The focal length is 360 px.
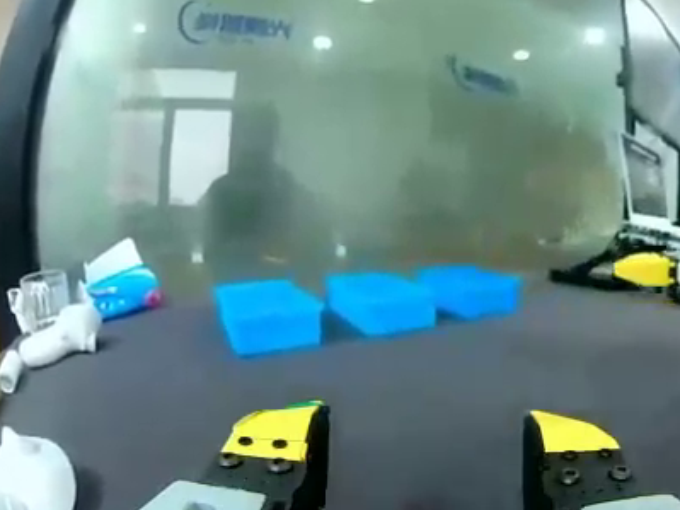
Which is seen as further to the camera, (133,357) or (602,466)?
(133,357)

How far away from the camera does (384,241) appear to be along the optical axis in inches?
30.37

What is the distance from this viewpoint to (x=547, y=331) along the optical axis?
0.486 m

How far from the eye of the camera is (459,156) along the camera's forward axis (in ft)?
2.679

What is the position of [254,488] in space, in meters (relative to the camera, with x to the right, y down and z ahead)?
(-0.022, 0.050, 0.067)

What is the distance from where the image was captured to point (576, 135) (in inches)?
37.44

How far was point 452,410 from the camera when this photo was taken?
1.013ft

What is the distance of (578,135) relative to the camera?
0.953 meters

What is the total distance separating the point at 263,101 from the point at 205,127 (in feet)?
0.411

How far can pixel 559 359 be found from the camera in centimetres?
38.5

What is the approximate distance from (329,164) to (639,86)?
2.395 ft

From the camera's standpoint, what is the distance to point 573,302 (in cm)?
62.9

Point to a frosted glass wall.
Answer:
[336, 87]

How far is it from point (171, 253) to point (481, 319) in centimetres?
57.1

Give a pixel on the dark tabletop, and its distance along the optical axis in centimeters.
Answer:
(438, 359), 43.0 centimeters

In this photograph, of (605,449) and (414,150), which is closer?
(605,449)

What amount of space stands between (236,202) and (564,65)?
3.598ft

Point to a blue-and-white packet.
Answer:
(120,280)

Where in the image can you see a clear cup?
[41, 299]

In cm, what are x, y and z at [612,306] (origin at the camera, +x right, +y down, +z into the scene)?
(55.1, 10.6, 58.1)

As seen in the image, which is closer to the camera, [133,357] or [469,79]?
[133,357]
